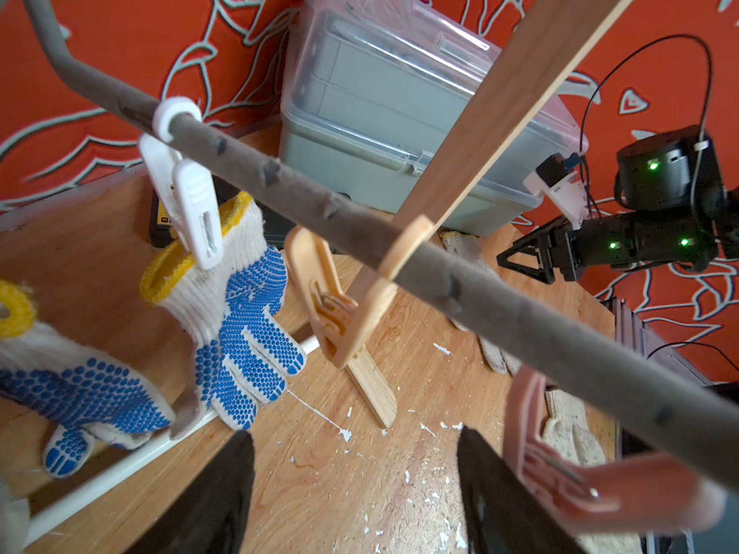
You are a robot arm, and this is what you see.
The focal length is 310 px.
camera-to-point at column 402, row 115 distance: 37.0 centimeters
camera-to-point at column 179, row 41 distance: 32.0 centimeters
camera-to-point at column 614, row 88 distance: 52.4 centimeters
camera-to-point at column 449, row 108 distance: 37.2 centimeters
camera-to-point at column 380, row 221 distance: 8.4 centimeters
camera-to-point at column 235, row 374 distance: 24.5 centimeters
